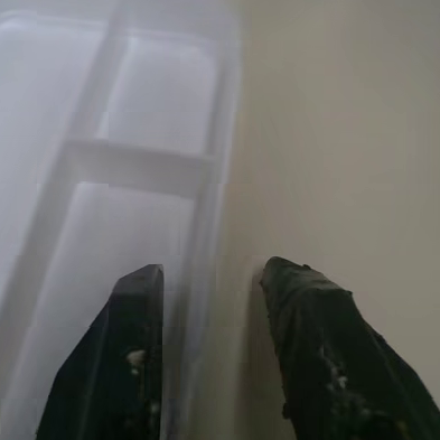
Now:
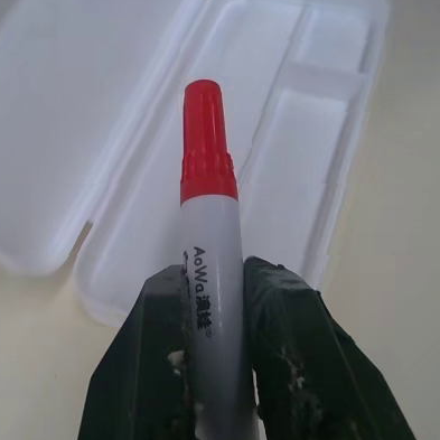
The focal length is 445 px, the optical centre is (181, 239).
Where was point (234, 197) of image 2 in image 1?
moved
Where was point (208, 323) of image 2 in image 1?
moved
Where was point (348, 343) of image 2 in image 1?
on the gripper
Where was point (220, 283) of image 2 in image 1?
moved
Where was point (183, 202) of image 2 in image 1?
moved
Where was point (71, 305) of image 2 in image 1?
out of view
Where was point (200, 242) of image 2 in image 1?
moved
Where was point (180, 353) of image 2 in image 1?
on the gripper
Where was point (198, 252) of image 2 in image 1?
moved
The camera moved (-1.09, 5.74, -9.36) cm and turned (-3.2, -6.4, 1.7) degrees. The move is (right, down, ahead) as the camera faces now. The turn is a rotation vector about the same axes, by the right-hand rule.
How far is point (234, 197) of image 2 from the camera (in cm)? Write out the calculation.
Same point in image 1: it moved, so can't triangulate
Depth by eye ≈ 10.7 cm
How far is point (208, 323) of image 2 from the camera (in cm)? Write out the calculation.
Same point in image 1: it moved, so can't triangulate
Depth by eye ≈ 8.7 cm
